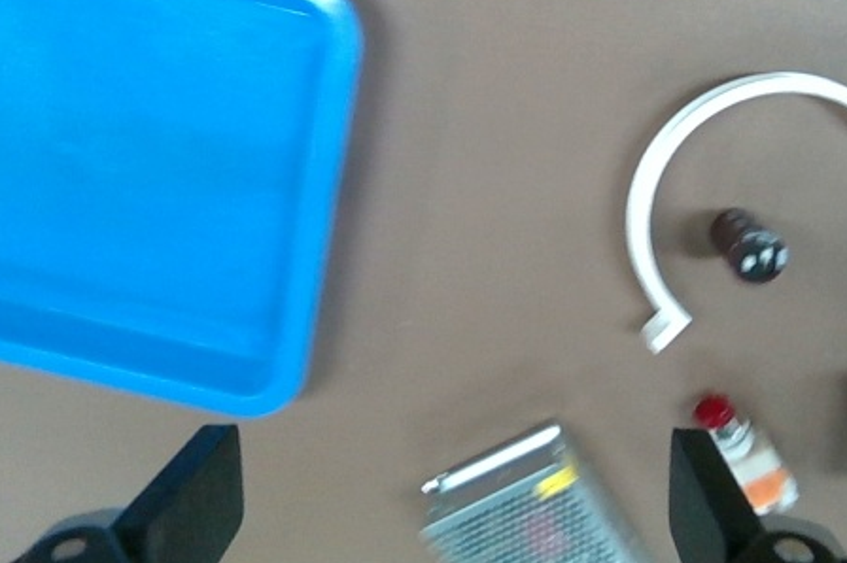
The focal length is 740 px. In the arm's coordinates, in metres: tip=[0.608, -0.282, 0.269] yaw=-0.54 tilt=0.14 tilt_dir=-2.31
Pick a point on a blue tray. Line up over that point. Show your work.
Blue tray: pixel (123, 102)
Spot straight below the gripper: (497, 192)
Offset right in the picture ≈ -0.215 m
Offset up in the picture ≈ 0.055 m
Picture right, in the arm's axes = (cos(yaw), sin(yaw)) = (cos(-0.54), sin(-0.54)) = (0.858, -0.514)
Picture up, in the arm's axes = (-sin(yaw), cos(yaw)) = (0.514, 0.858)
Move = offset right × picture right + offset up × picture up = -0.215 × (0.858, -0.514) + 0.055 × (0.514, 0.858) = (-0.156, 0.158) m
Goal = tip + move = (0.608, -0.282) + (-0.156, 0.158) = (0.452, -0.124) m
Distance to move = √((-0.156)² + 0.158²) = 0.222 m
Lined up to begin with (within 0.02 m)? 0.222 ≥ 0.02, so no
